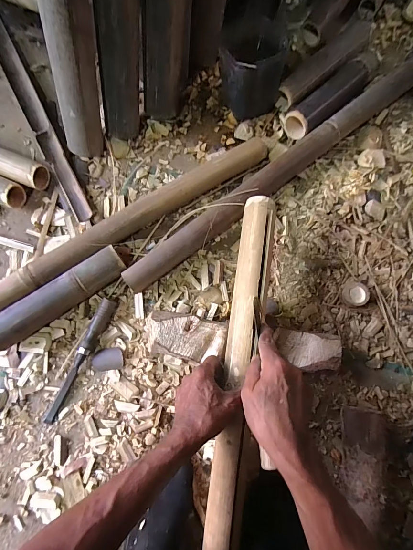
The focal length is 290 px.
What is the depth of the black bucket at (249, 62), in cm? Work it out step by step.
Edge pixels: (261, 16), (238, 120)
Real size ≈ 22.1 cm
Apparent size = √((261 - 238)² + (120 - 16)²) = 107 px
Depth = focal length · real size / apparent size = 290 · 22.1 / 107 = 59.9 cm
